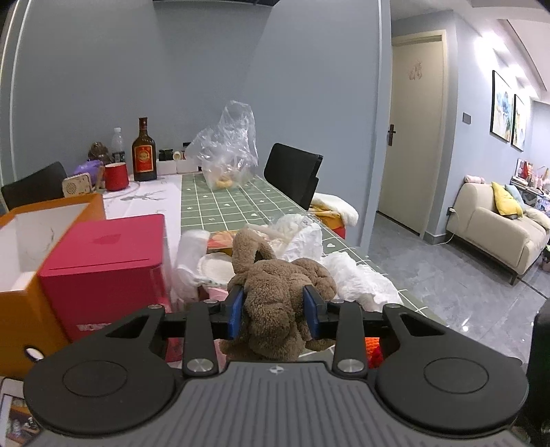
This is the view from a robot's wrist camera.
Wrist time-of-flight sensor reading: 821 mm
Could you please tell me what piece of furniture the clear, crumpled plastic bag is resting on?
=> The clear, crumpled plastic bag is resting on the table.
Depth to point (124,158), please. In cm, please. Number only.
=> 94.0
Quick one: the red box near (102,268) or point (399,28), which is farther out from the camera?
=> point (399,28)
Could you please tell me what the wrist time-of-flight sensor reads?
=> 821 mm
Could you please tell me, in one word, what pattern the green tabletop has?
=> Checked
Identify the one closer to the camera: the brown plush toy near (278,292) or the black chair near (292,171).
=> brown plush toy
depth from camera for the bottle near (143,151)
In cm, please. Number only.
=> 83.1
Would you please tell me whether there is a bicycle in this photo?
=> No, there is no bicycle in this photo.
